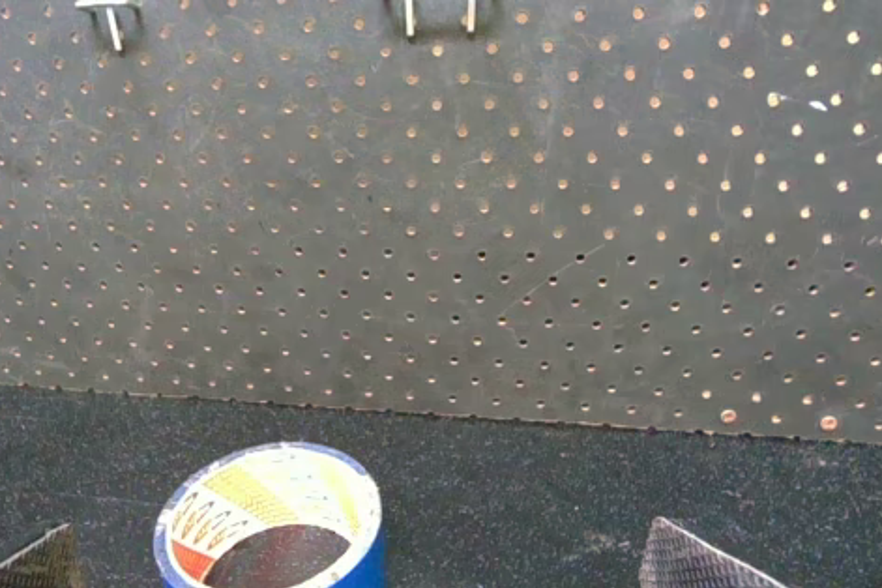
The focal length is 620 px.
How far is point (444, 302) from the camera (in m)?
0.35
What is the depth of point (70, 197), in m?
0.36
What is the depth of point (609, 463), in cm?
33.8
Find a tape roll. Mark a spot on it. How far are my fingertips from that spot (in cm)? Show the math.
Where the fingertips would meet: pixel (363, 531), depth ≈ 9.9 cm
Tape roll: pixel (266, 536), depth ≈ 30.2 cm
Ahead = object depth - fingertip depth = 30.2 - 9.9 = 20.3 cm
Right of the fingertips ≈ -4.7 cm
Down from the fingertips ≈ 6.5 cm
Distance = sqrt(ahead^2 + right^2 + down^2) = sqrt(20.3^2 + (-4.7)^2 + 6.5^2) = 21.8 cm
